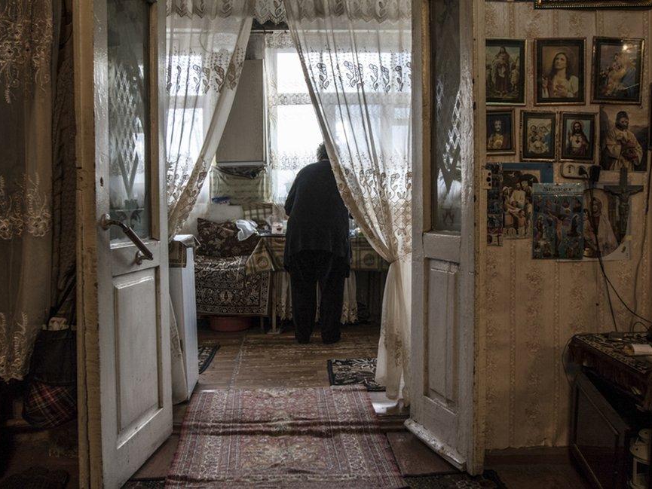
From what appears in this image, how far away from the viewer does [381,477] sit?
7.35 ft

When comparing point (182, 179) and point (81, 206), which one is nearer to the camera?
point (81, 206)

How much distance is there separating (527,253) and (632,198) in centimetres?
54

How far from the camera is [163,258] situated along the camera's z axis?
100 inches

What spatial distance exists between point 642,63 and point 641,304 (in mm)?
1095

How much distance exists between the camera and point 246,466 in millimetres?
2324

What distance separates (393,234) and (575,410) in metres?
1.30

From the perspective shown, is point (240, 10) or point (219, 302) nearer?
point (240, 10)

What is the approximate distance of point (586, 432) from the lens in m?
2.15

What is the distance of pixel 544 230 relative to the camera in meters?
2.36

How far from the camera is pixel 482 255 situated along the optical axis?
6.59 ft

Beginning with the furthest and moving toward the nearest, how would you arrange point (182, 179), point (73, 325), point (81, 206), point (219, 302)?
point (219, 302), point (182, 179), point (73, 325), point (81, 206)

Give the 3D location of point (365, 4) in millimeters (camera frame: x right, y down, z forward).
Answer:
(235, -1418, 3046)

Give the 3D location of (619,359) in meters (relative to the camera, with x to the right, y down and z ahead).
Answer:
(1.06, 0.42, 1.88)

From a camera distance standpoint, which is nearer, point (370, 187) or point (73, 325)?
point (73, 325)

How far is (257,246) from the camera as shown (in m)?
4.67

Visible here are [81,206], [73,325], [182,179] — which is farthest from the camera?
[182,179]

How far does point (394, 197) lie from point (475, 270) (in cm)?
112

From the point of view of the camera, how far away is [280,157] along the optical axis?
5632 millimetres

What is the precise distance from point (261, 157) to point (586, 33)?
351 cm

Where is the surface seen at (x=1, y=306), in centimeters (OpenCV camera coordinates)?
(-137, 26, 214)

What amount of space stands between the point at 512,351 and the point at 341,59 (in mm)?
1892

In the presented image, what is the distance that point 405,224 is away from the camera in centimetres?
305
